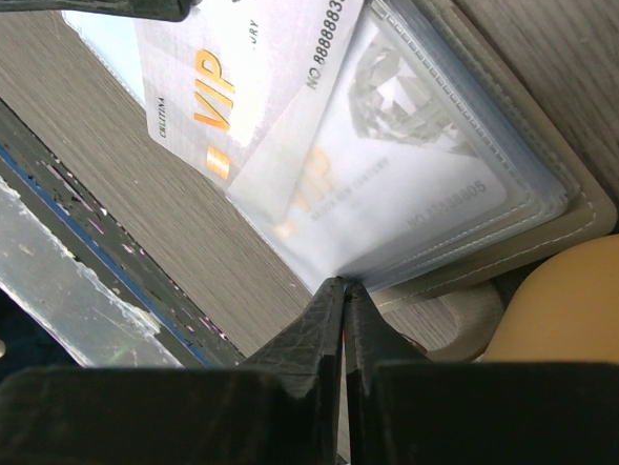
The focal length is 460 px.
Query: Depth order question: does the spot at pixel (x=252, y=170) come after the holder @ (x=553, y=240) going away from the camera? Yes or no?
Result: yes
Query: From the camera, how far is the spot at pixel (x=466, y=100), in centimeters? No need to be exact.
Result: 9
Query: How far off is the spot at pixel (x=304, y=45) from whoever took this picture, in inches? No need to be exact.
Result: 4
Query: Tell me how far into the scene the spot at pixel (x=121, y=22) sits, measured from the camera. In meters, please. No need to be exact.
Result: 0.13
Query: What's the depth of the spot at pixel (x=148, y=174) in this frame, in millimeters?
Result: 212
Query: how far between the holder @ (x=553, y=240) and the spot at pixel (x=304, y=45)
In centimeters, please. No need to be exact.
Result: 7
